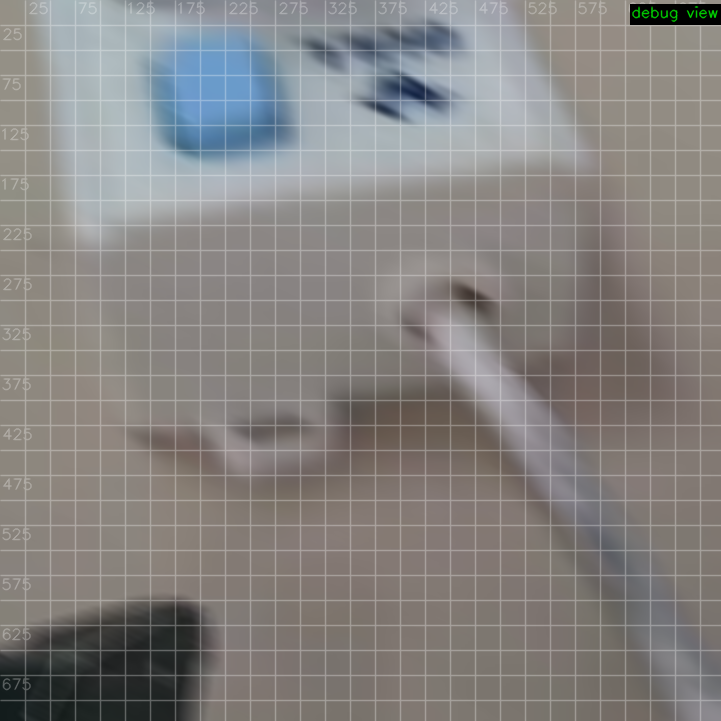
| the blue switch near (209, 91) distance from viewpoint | 14 centimetres. |
